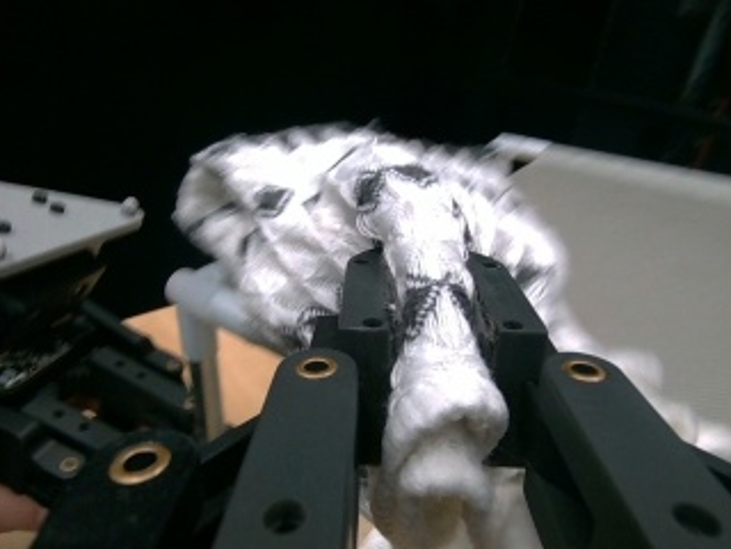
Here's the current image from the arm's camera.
Let me know the depth of the spot at pixel (241,406). Measure in inches. Leave out the unit.
Answer: 14.8
Which is nearer in depth, the spot at pixel (241,94) or the spot at pixel (231,362)?
Answer: spot at pixel (231,362)
the depth at the spot at pixel (565,486)? Measure in inches. Leave out the unit.
Answer: 2.7
How far back from the lens is the spot at pixel (505,307)? Measure in inches. Leave out the unit.
Answer: 3.3
Tell me the depth offset from the spot at pixel (266,378) to the spot at pixel (549,122). Measure in inches. Leave out the unit.
Answer: 38.7
